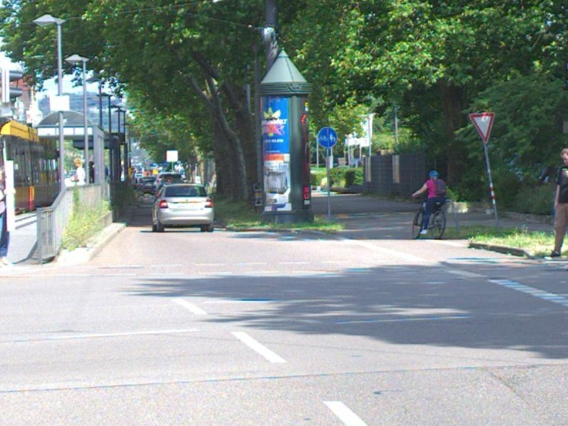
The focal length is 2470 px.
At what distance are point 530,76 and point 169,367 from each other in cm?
5962

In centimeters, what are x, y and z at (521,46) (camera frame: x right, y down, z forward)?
(761, -529, 7898)

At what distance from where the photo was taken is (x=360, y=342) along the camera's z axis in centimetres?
2140

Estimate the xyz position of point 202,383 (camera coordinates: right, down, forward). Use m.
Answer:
(-0.60, 1.24, 18.10)

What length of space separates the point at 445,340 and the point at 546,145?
155 ft

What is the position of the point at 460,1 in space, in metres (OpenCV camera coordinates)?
(5.69, -6.79, 79.54)

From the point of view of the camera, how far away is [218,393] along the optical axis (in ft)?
56.4

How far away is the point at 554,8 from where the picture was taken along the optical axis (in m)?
76.2

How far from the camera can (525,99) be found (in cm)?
6964

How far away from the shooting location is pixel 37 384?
712 inches

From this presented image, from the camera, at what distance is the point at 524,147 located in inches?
2724

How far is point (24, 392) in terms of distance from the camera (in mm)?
17534

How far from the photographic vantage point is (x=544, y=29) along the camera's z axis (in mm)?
76464

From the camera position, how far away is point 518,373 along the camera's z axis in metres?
18.7

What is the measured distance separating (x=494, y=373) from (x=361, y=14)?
197ft

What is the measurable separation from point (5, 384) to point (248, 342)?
12.2 feet
